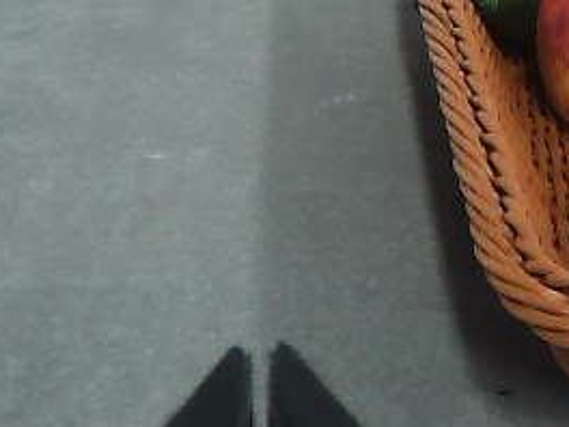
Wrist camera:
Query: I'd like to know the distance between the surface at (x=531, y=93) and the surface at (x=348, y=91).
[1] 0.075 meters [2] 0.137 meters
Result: 1
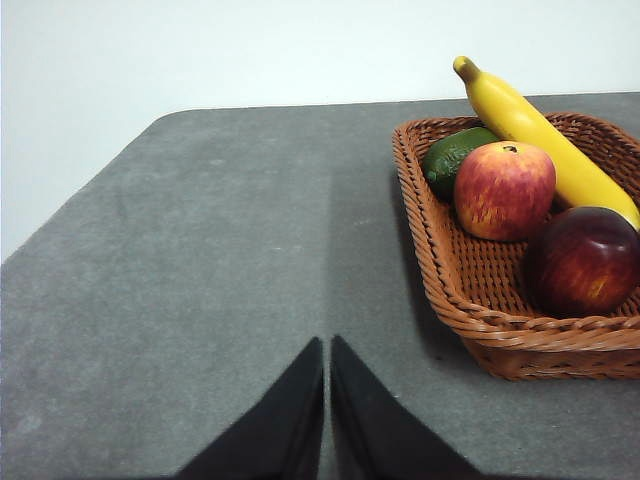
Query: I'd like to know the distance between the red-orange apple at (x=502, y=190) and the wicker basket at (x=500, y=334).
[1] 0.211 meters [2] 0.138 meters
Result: 2
